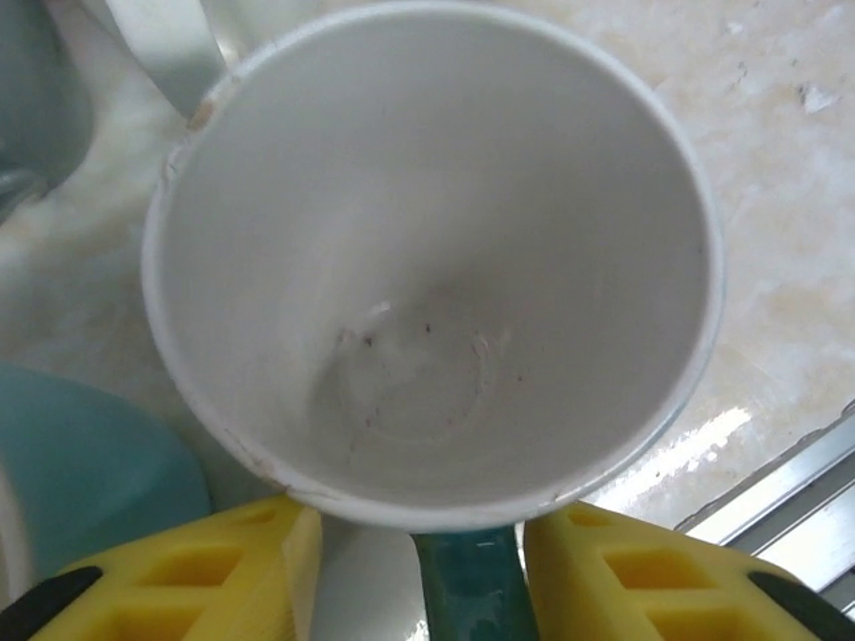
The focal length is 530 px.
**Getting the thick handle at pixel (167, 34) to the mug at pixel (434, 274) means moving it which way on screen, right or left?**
right

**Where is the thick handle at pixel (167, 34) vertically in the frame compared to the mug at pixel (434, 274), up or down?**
up

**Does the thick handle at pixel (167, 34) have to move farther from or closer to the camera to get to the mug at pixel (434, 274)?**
farther

